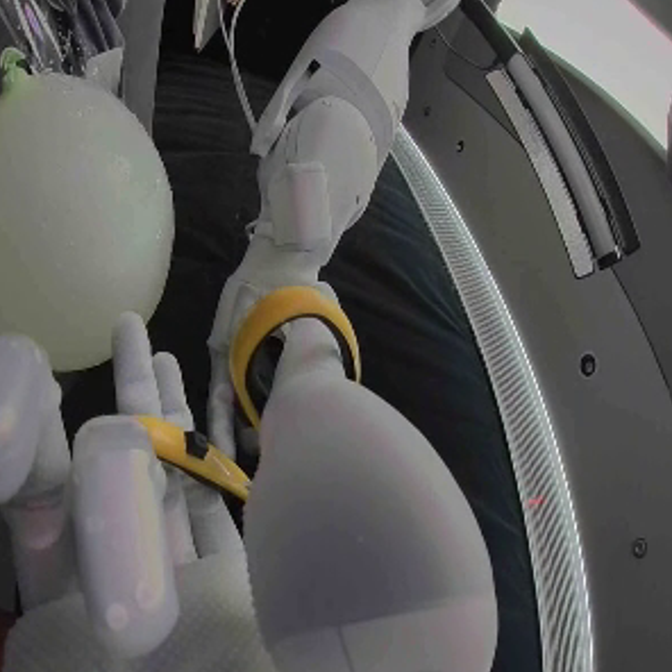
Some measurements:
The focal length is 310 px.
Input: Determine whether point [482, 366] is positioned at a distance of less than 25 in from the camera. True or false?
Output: false
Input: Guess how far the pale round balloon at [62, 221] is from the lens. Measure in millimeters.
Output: approximately 108 mm
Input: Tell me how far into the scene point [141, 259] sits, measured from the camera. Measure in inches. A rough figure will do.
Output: approximately 6 in
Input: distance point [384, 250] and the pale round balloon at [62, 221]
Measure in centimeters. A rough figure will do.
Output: approximately 154 cm
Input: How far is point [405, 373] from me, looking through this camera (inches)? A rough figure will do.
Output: approximately 47 in
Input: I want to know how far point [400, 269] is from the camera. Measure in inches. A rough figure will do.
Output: approximately 62 in
